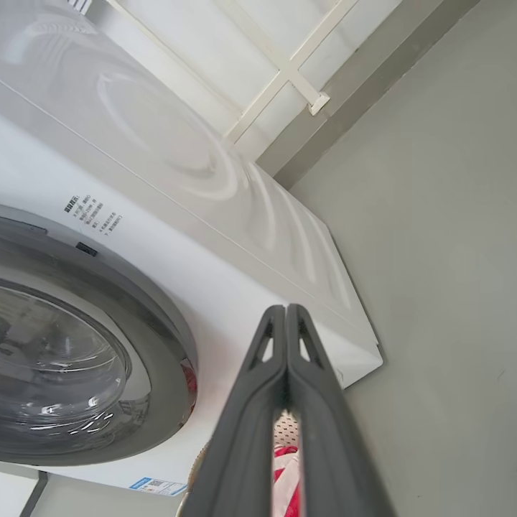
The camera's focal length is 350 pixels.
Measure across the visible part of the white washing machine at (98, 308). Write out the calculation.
Real span ≈ 81.7 cm
Edge pixels: (98, 32), (98, 482)
Apparent span = 482 - 32 = 450 px
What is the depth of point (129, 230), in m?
0.365
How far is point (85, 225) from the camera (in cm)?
35.6
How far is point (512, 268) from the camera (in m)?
0.496
